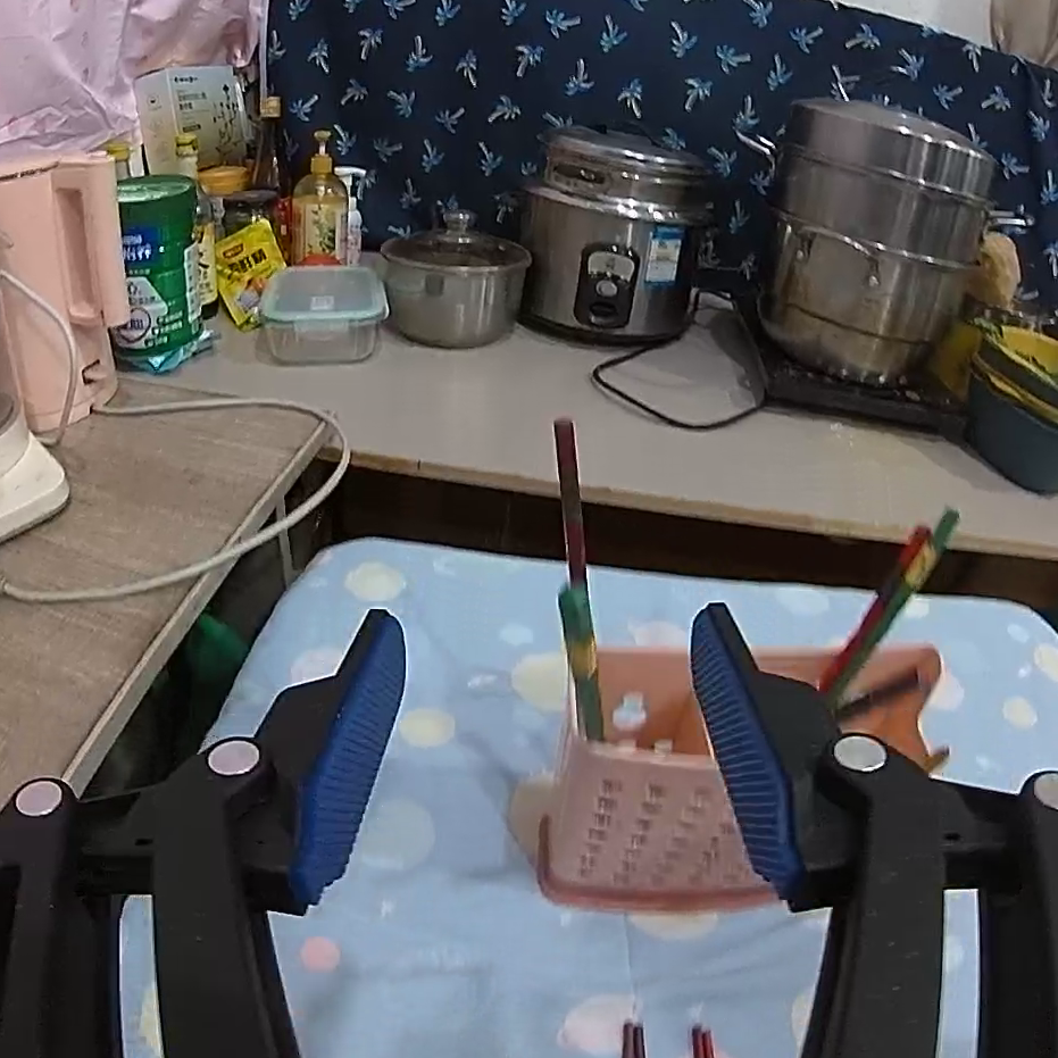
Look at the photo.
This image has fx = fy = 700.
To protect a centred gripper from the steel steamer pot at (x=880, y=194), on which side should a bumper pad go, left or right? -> right
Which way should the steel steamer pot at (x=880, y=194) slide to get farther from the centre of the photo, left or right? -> right
